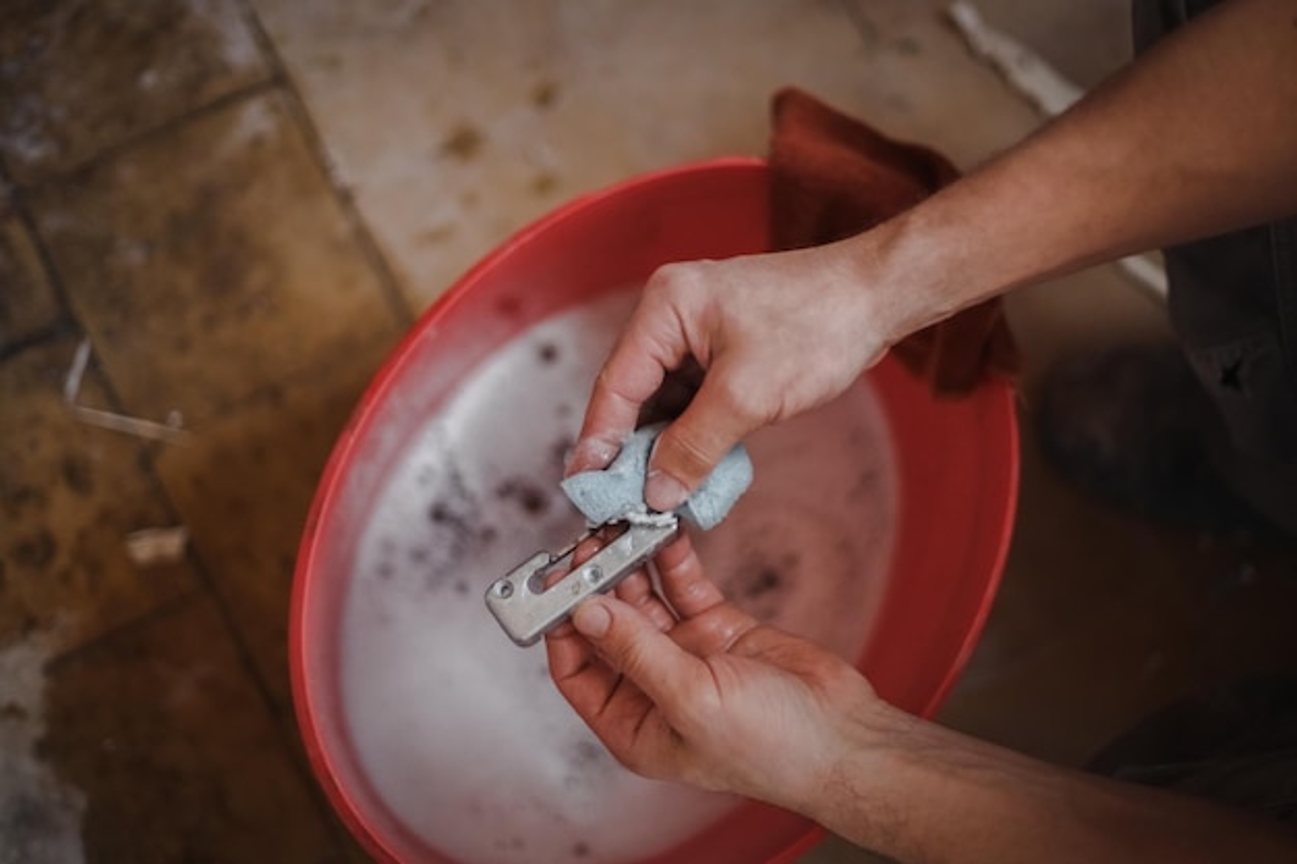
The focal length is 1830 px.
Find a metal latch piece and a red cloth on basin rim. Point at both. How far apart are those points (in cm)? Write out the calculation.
Metal latch piece: pixel (577, 585), depth ≈ 88.2 cm
Red cloth on basin rim: pixel (860, 197), depth ≈ 100.3 cm
Difference across the image ≈ 25.2 cm
Depth difference = 100.3 - 88.2 = 12.1 cm
Total distance = √(difference across the image² + depth difference²) = √(25.2² + 12.1²) = 28.0 cm
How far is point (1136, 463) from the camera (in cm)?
112.1
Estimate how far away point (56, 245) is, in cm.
118.5
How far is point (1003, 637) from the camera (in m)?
1.132
